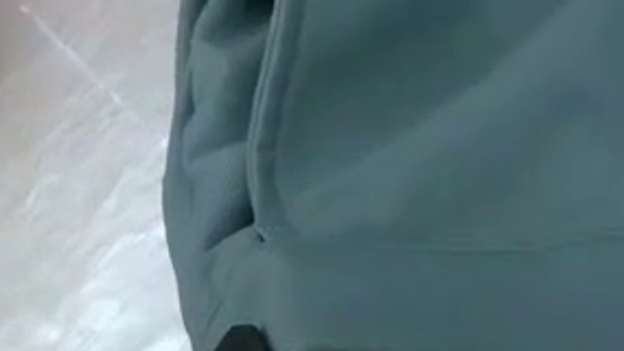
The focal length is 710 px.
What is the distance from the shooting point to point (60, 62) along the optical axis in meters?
0.32

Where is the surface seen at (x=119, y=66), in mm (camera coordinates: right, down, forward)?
(-85, -47, 307)

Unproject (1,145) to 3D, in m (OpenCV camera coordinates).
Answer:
(-0.143, -0.014, 0.313)

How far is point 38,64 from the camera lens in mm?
318

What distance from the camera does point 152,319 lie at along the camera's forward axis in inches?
10.93

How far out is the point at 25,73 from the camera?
0.32 m

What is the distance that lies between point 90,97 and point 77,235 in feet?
0.20

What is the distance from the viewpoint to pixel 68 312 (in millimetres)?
286

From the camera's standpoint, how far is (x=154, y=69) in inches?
11.90

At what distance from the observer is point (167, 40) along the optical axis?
0.997 ft

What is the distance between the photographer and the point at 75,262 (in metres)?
0.29

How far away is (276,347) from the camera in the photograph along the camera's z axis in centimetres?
9.7

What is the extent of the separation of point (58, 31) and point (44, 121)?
0.04 m

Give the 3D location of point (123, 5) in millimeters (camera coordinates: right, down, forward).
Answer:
(-84, -75, 314)
